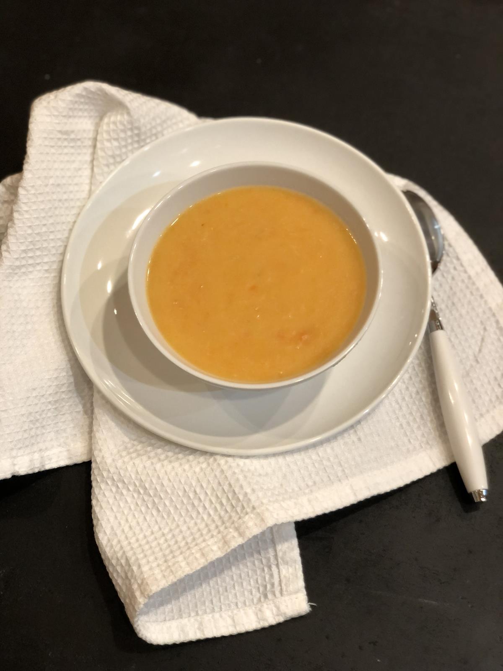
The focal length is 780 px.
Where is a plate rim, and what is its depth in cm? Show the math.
Pixel: (234, 449)
Edges: (65, 323), (430, 274)
Apparent size = √((430 − 65)² + (323 − 274)²) = 368 px
Actual size ≈ 22.8 cm
Distance = focal length × actual size / apparent size = 780 × 22.8 / 368 = 48.3 cm
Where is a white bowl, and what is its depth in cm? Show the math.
Pixel: (234, 180)
Edges: (131, 253), (377, 251)
Apparent size = √((377 − 131)² + (253 − 251)²) = 246 px
Actual size ≈ 15.3 cm
Distance = focal length × actual size / apparent size = 780 × 15.3 / 246 = 48.5 cm
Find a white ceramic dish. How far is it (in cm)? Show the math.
Pixel: (190, 394)
Edges: (62, 298), (429, 295)
Apparent size = √((429 − 62)² + (298 − 295)²) = 367 px
Actual size ≈ 23.6 cm
Distance = focal length × actual size / apparent size = 780 × 23.6 / 367 = 50.2 cm
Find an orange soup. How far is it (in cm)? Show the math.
Pixel: (255, 283)
Edges: (147, 289), (364, 277)
Apparent size = √((364 − 147)² + (289 − 277)²) = 217 px
Actual size ≈ 13.6 cm
Distance = focal length × actual size / apparent size = 780 × 13.6 / 217 = 48.9 cm
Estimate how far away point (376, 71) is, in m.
0.633
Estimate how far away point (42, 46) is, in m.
0.640
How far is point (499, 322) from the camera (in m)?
0.533
